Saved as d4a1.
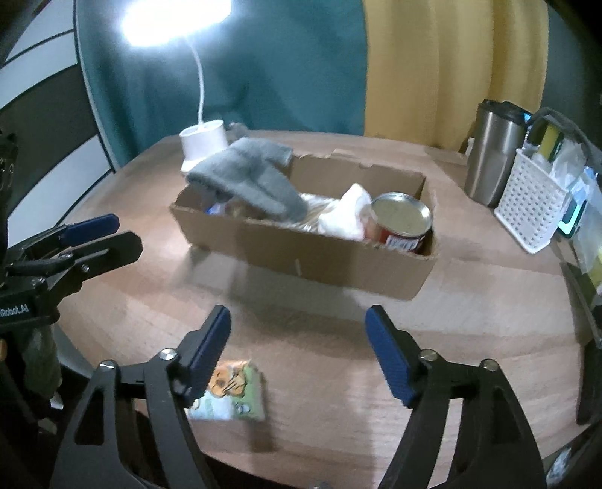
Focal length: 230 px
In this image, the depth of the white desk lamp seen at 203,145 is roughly 39cm.
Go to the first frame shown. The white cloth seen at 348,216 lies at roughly 21cm from the camera.
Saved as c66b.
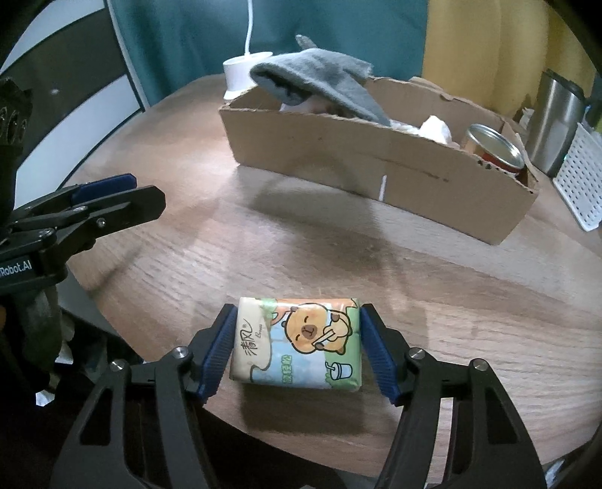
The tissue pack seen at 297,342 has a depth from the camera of 10cm.
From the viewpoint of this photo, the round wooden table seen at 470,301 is 12cm away.
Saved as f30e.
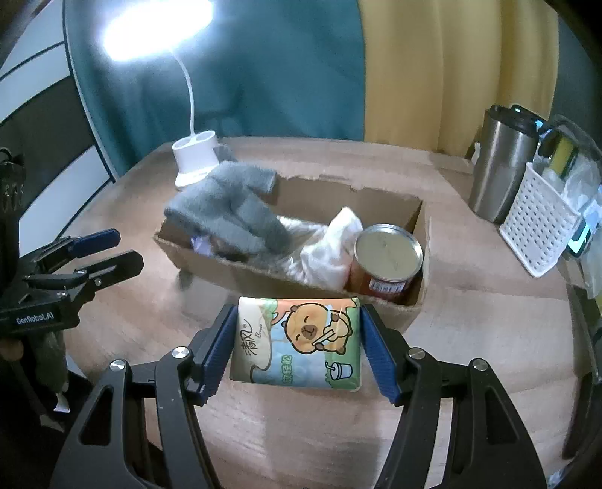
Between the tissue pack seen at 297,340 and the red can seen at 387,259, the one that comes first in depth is the tissue pack.
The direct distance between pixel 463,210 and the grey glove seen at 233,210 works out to 32cm.
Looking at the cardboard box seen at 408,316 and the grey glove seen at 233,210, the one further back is the grey glove.
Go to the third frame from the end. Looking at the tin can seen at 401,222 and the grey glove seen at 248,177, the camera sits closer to the tin can.
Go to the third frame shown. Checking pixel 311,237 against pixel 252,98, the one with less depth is pixel 311,237.
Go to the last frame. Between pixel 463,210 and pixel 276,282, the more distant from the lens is pixel 463,210.
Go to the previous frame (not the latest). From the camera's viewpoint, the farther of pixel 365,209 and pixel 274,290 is pixel 365,209.
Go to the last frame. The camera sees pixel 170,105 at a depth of 49cm.
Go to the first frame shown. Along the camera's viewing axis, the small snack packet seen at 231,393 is 13cm out.
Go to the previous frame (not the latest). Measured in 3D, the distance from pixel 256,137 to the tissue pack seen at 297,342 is 16cm.
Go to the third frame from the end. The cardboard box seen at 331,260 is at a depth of 18cm.
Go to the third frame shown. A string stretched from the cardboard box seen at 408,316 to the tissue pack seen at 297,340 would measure 9cm.
